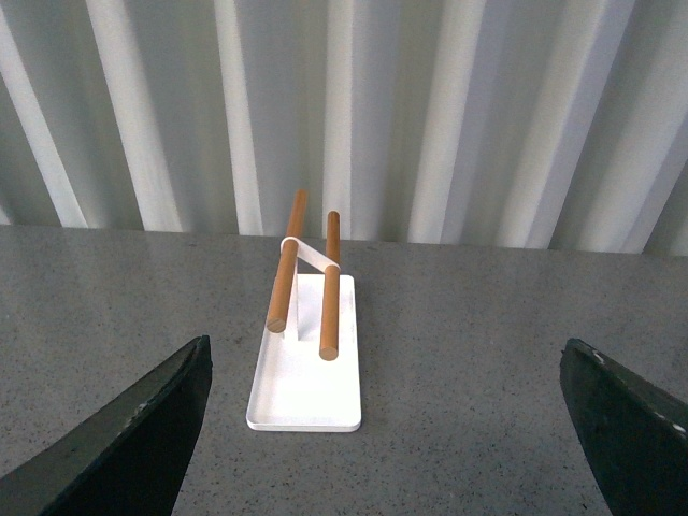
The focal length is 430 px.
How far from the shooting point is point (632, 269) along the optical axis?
680mm

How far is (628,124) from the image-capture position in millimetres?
626

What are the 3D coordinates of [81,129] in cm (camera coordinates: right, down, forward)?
(-40.7, -20.9, 65.9)

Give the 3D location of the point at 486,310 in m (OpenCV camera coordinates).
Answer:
(0.190, 0.061, 0.570)

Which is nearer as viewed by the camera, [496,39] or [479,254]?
[496,39]

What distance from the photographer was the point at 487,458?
0.380 metres

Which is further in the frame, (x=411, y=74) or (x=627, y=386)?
(x=411, y=74)

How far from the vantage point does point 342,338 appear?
50.5cm

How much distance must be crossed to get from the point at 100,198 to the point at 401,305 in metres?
0.544

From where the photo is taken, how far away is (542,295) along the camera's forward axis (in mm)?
606

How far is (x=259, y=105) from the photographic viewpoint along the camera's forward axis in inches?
23.50

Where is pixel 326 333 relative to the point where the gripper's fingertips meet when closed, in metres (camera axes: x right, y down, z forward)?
(-0.023, 0.036, 0.255)

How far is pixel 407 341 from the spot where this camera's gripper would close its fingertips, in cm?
42.0

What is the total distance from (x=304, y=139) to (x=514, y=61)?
31.8 cm

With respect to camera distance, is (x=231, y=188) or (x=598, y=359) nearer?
(x=598, y=359)

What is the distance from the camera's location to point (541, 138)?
0.628m

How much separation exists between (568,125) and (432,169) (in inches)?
7.66

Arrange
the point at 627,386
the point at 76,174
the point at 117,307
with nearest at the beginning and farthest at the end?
the point at 627,386 → the point at 117,307 → the point at 76,174

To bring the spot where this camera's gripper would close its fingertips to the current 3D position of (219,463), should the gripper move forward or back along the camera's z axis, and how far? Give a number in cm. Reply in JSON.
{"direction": "forward", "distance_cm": 26.5}

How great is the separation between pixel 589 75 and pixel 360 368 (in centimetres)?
48.5

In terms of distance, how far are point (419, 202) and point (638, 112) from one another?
0.333m

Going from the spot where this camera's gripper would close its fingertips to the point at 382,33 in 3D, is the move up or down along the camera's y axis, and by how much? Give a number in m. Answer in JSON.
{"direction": "up", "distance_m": 0.316}

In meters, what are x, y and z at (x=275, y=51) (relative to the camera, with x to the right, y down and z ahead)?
(-0.092, -0.288, 0.577)

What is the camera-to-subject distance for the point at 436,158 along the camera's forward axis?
63.3 centimetres

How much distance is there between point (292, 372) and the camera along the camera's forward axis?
1.498 feet

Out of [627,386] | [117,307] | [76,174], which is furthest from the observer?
[76,174]

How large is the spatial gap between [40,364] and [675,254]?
970mm
